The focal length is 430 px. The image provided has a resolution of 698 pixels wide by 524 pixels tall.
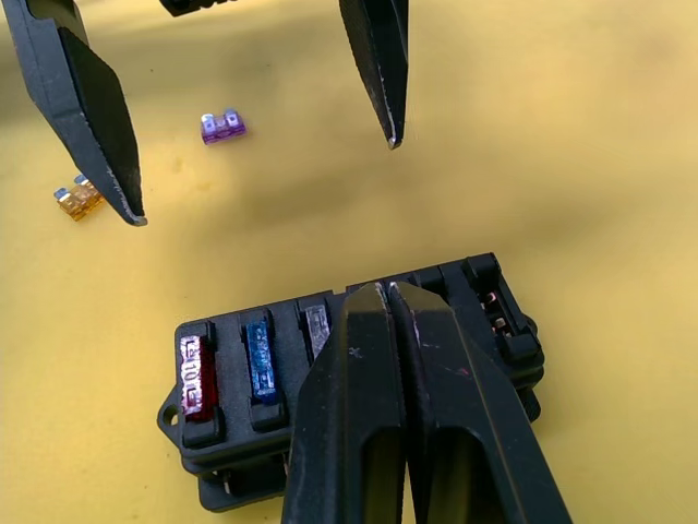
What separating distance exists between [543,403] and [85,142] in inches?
5.44

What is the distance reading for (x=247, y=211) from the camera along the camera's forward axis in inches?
6.23

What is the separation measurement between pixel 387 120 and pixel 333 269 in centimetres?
5.2

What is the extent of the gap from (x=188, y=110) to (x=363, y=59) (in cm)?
10.1

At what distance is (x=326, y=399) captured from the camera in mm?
62

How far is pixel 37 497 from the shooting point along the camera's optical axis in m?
0.11

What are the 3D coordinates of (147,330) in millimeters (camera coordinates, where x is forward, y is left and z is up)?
(135, 63, -23)

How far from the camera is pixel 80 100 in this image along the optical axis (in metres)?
0.10

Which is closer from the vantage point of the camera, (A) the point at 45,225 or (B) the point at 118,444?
(B) the point at 118,444

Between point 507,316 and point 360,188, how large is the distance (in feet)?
0.25

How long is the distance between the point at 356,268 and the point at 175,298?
0.199ft

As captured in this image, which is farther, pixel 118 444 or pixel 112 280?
pixel 112 280

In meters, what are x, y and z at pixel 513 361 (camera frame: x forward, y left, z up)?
(0.104, -0.040, -0.025)

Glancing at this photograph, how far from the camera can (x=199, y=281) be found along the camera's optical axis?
0.14m

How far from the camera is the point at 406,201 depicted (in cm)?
15.8

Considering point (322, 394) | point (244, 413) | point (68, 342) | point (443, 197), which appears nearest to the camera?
point (322, 394)

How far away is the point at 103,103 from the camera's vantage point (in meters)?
0.11

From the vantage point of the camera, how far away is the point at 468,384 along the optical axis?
0.06m

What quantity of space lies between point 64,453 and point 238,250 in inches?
3.02

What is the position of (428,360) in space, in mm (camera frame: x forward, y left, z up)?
(66, -12, -16)

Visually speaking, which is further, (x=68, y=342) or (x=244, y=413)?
(x=68, y=342)

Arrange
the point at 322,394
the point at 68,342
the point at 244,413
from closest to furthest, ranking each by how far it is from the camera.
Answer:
the point at 322,394 < the point at 244,413 < the point at 68,342

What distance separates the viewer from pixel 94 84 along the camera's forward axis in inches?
4.26
